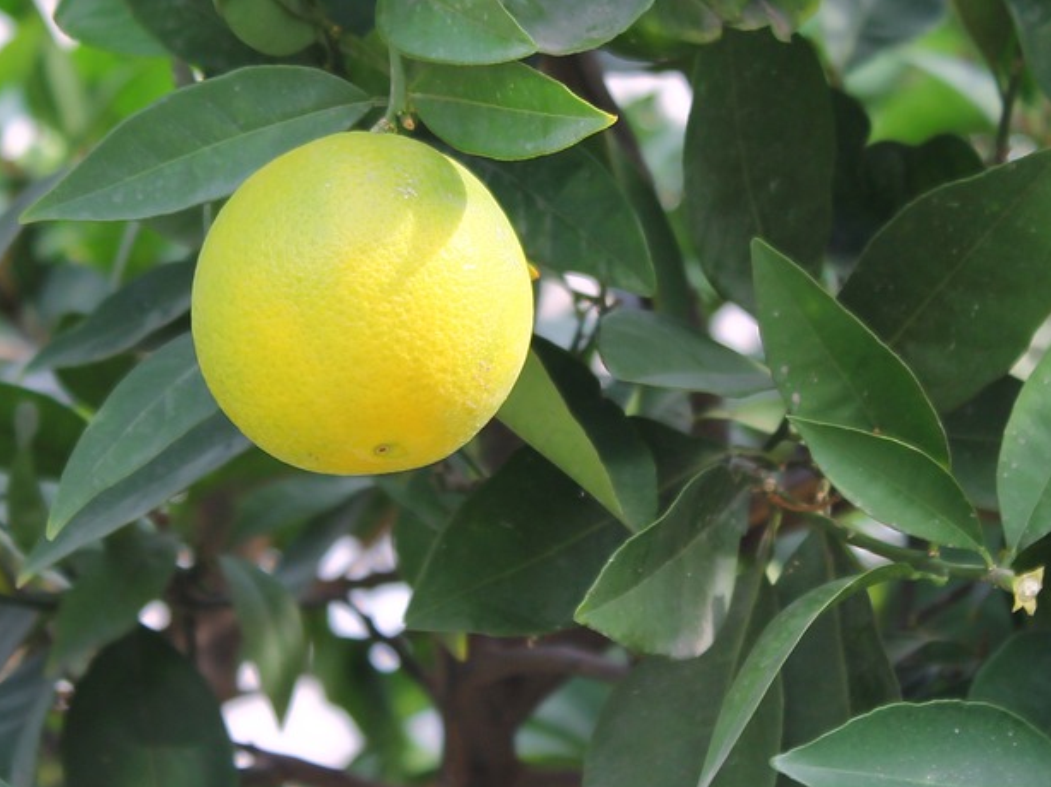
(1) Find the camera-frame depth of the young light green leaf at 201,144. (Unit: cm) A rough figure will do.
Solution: ~68 cm
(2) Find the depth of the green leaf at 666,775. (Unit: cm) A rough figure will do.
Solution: ~74 cm
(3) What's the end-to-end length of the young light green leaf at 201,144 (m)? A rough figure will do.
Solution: ~0.08 m
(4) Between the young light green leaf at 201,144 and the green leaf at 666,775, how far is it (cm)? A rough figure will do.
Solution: ~20 cm
